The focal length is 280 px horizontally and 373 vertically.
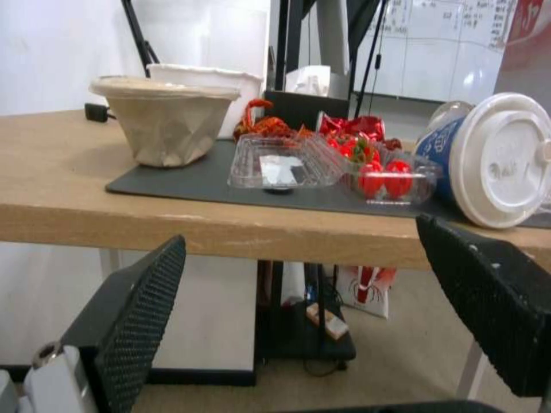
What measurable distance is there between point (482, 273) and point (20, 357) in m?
1.302

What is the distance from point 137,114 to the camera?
25.1 centimetres

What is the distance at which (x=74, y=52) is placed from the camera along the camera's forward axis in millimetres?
725

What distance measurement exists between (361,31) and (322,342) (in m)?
1.094

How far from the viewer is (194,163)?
33.1 cm

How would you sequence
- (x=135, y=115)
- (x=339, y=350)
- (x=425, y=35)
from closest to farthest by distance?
(x=135, y=115) → (x=339, y=350) → (x=425, y=35)

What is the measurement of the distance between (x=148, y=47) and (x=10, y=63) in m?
0.414

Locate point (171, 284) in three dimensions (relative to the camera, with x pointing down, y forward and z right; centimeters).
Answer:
(2.0, 10.3, -3.8)

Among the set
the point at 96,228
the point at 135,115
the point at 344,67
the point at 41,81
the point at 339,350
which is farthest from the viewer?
the point at 344,67

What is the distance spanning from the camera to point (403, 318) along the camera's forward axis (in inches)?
57.12

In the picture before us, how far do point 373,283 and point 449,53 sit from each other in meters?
1.965

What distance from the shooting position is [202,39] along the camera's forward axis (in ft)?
2.406

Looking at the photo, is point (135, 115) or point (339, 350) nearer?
point (135, 115)

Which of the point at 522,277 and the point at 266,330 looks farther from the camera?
the point at 266,330

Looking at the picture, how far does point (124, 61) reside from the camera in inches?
29.18

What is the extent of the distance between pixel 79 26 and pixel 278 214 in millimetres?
797

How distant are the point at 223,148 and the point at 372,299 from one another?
3.971 feet

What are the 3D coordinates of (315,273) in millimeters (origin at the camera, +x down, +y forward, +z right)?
(247, 1528, 221)

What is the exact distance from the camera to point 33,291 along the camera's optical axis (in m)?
0.881

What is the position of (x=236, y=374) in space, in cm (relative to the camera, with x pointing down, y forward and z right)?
(43.7, 100.9, -14.0)

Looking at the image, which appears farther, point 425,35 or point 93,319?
point 425,35

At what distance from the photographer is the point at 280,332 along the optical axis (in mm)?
1151

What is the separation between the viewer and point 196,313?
3.090 feet
